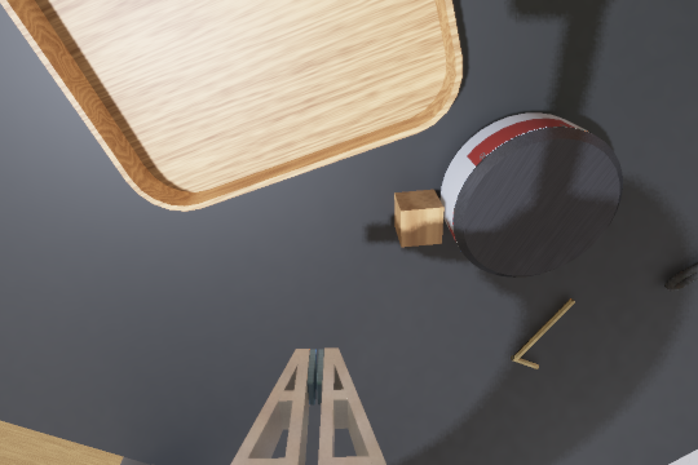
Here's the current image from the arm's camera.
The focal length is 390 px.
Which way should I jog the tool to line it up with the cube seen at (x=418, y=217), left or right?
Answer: Right.
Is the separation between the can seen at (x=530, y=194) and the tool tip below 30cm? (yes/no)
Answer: Yes.
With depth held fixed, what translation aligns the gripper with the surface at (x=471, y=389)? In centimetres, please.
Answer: 11.2cm to the right, 16.4cm down.
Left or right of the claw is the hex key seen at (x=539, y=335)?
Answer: Right.
